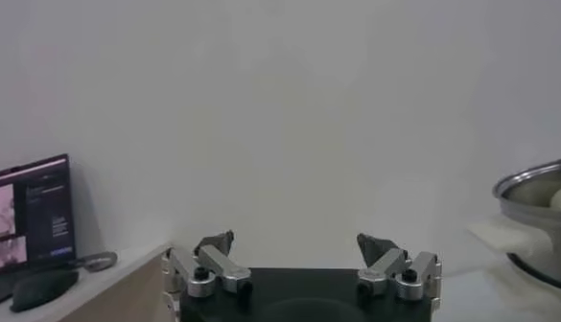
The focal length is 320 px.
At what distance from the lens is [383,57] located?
2.092 feet

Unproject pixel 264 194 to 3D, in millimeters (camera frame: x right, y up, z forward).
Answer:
(-35, -72, 686)

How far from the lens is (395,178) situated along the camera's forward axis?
0.641m

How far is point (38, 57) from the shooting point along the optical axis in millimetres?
759

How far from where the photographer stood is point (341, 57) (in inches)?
25.57

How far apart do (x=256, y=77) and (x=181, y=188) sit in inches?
11.74

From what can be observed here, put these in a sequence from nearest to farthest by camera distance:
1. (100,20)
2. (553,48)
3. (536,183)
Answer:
1. (536,183)
2. (553,48)
3. (100,20)

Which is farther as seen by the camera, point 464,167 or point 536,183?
point 464,167

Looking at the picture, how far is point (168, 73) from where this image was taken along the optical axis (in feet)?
2.331

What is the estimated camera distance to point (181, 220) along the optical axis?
72.0 cm

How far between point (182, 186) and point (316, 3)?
1.600 ft

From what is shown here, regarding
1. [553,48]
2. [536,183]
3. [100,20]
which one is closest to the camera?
[536,183]

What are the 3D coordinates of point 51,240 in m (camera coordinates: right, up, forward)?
(-0.520, -0.179, 0.714)

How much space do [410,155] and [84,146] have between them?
73.8 centimetres

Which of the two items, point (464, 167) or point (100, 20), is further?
point (100, 20)

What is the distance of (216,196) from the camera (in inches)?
27.71

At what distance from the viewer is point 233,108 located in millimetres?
689

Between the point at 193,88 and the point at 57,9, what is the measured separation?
0.387m

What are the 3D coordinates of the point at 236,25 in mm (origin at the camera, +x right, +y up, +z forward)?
(-94, 290, 681)

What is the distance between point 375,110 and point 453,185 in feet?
0.704

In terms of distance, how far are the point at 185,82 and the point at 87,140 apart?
280 millimetres

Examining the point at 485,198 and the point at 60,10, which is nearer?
the point at 485,198

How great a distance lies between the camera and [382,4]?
2.084 feet
